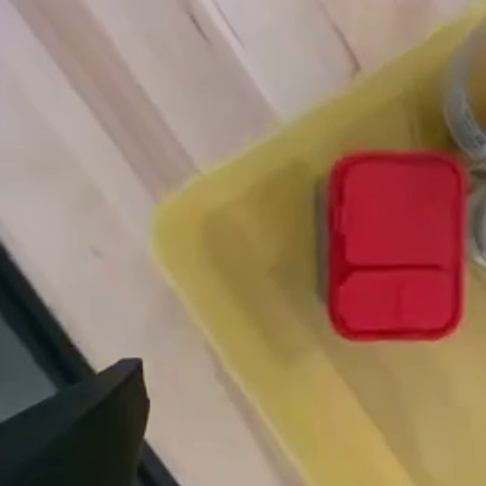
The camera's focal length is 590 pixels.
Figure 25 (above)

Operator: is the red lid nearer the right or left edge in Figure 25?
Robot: right
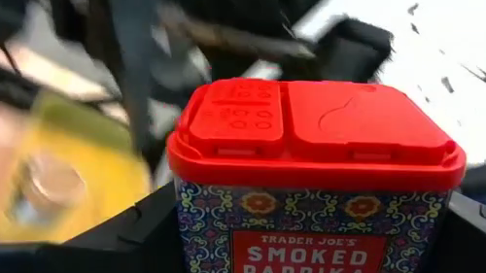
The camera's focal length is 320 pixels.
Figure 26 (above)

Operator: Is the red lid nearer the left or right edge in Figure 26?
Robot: right
